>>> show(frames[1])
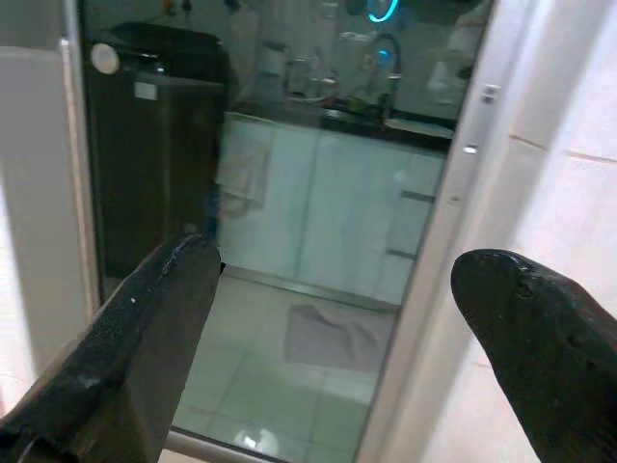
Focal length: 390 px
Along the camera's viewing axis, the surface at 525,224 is 369 mm out.
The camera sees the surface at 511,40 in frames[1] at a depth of 437 mm.
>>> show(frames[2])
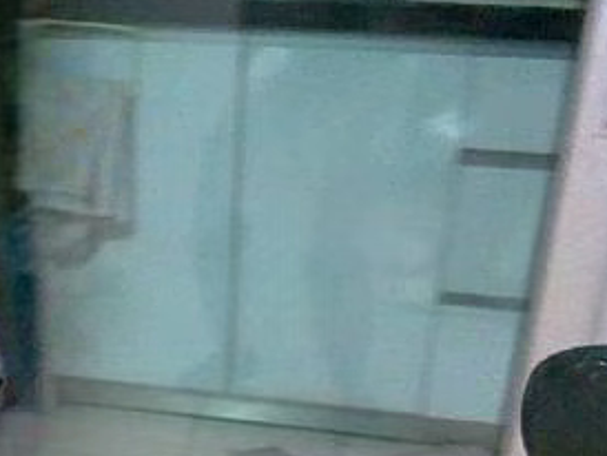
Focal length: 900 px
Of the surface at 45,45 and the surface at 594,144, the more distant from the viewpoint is the surface at 45,45.
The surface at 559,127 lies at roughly 571 mm from the camera.
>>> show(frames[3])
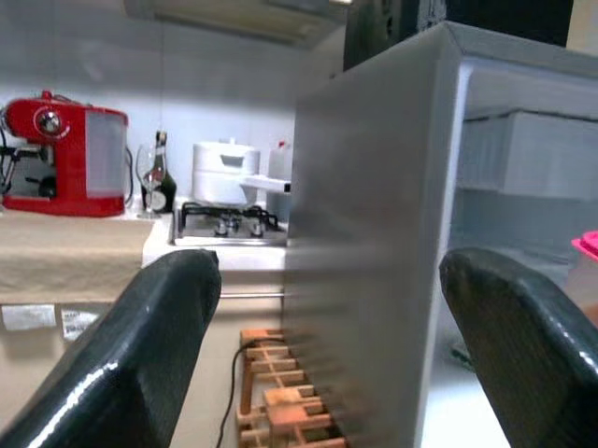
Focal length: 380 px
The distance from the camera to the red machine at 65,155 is 902 mm.
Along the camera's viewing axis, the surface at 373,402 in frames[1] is 754 mm out.
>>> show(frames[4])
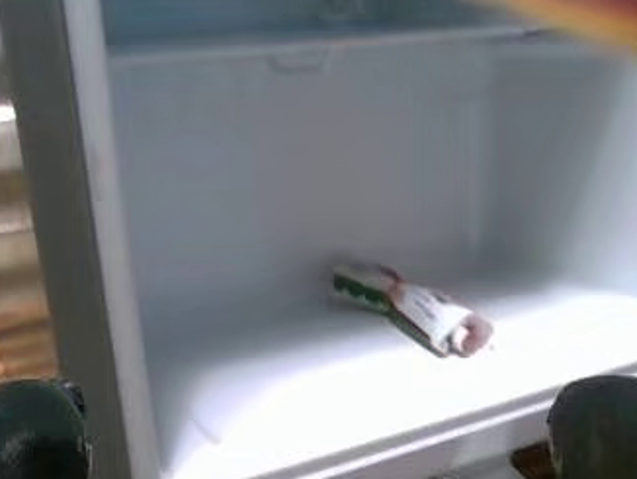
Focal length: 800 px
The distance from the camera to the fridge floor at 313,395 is 444 mm.
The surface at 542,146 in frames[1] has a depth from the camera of 355 mm.
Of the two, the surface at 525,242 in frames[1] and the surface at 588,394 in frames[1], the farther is the surface at 525,242 in frames[1].
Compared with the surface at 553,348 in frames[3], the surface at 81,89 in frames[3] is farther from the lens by 996 mm.
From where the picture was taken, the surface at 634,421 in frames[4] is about 87 mm away.
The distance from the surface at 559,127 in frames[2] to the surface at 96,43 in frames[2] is 465 mm.
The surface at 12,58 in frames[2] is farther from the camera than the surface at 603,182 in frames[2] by 305 mm.
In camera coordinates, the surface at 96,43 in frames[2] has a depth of 855 mm.
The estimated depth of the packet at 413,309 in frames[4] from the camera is 510 mm.
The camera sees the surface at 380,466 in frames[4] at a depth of 395 mm.
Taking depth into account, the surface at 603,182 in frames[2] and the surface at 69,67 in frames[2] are 524 mm apart.
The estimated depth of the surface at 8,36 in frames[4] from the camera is 277 mm.
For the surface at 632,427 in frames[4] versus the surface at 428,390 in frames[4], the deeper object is the surface at 428,390 in frames[4].
